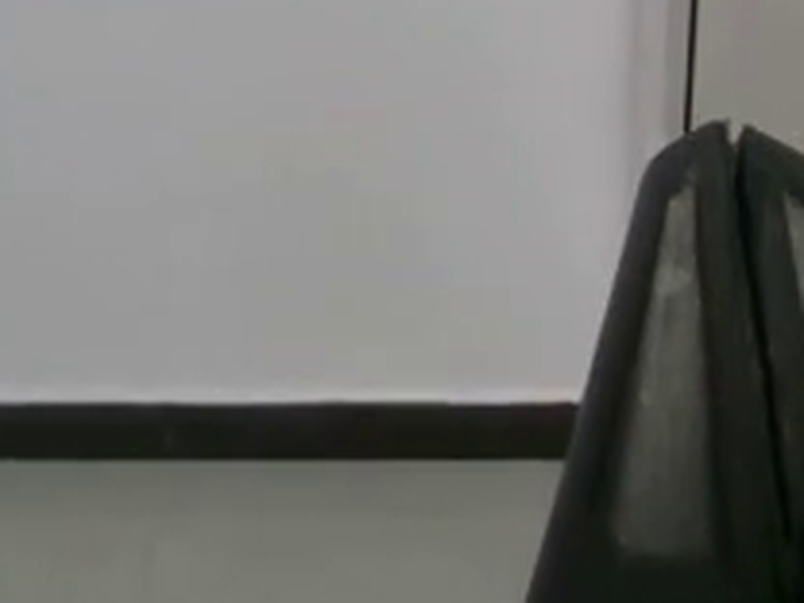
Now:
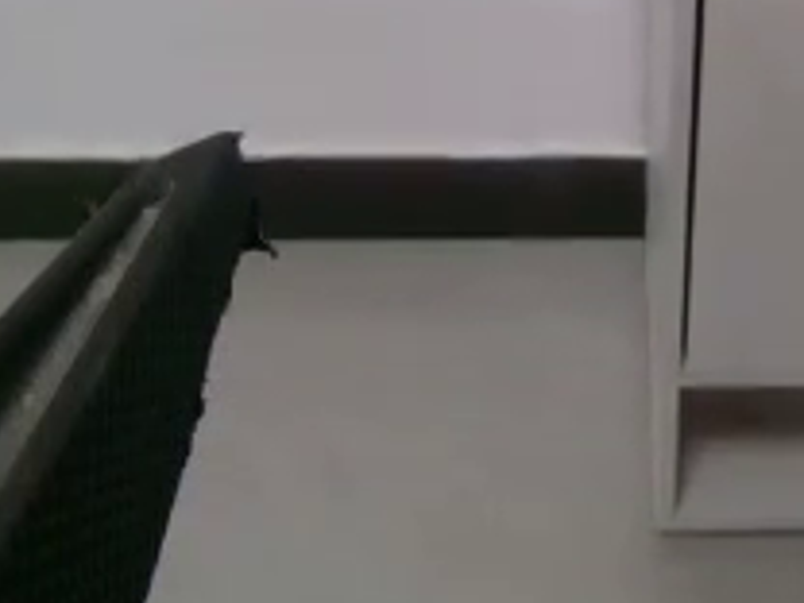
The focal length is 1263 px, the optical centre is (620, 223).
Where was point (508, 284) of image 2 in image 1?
[510, 501]
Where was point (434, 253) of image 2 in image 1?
[449, 471]
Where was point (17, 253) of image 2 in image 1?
[104, 469]
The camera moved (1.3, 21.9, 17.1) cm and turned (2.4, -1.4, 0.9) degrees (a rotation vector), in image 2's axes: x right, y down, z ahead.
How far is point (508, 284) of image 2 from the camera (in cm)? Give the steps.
In image 1: (510, 501)
Lens distortion: small
Without the rotation = (510, 501) rotated by (-2.4, 1.4, -0.9) degrees = (545, 558)
Shift in y = 558 - 284 = 274 px
Pixels from centre = 558 - 223 = 335 px
Depth = (focal length * move down - pixels from centre * move ahead) / shift = (1263 * 21.9 - 335 * 17.1) / 274 = (27659.7 - 5728.5) / 274 = 21931.2 / 274 = 80.0 cm
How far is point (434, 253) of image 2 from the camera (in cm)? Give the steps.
In image 1: (449, 471)
Lens distortion: small
Without the rotation = (449, 471) rotated by (-2.4, 1.4, -0.9) degrees = (483, 528)
Shift in y = 528 - 253 = 275 px
Pixels from centre = 528 - 223 = 305 px
Depth = (focal length * move down - pixels from centre * move ahead) / shift = (1263 * 21.9 - 305 * 17.1) / 275 = (27659.7 - 5215.5) / 275 = 22444.2 / 275 = 81.6 cm
